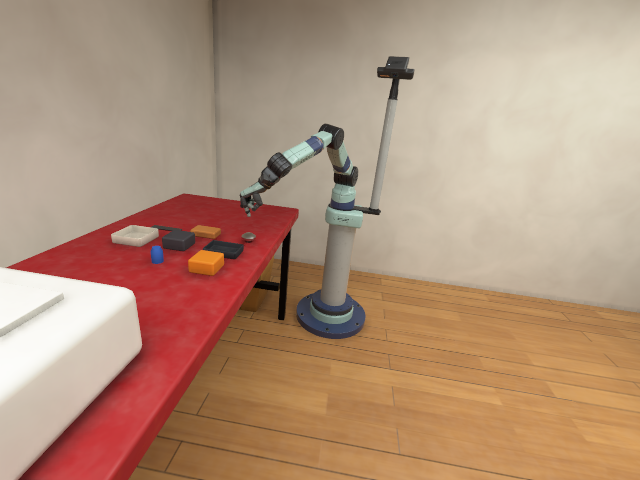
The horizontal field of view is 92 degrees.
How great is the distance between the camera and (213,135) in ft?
8.241

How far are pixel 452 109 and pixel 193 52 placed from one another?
1853 mm

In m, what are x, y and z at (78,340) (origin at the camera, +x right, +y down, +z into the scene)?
(-0.395, 0.165, 0.505)

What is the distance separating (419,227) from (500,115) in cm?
99.7

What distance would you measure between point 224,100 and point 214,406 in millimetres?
2147

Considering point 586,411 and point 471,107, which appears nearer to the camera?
point 586,411

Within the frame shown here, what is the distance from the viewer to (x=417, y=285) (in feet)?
8.832

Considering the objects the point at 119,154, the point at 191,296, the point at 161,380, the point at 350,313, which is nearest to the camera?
the point at 161,380

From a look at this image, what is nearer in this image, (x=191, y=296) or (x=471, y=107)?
(x=191, y=296)

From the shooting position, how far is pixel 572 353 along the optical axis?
2.043 meters

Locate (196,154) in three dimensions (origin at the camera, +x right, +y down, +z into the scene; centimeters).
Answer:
(-91.6, -63.4, 228.8)

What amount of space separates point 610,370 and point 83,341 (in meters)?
2.699

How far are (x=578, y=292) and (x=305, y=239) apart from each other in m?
2.395

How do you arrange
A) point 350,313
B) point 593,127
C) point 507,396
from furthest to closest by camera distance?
point 593,127, point 350,313, point 507,396

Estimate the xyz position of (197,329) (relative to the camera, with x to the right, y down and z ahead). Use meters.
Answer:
(-0.309, 0.226, 0.779)

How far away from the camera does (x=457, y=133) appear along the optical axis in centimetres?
231.5

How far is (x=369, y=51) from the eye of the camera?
2.195 m

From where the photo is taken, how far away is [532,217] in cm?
246.7

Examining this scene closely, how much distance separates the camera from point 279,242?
142.0 centimetres

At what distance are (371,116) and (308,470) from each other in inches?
87.03

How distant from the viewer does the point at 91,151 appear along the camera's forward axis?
4.531 feet

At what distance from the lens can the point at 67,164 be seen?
127.5 centimetres
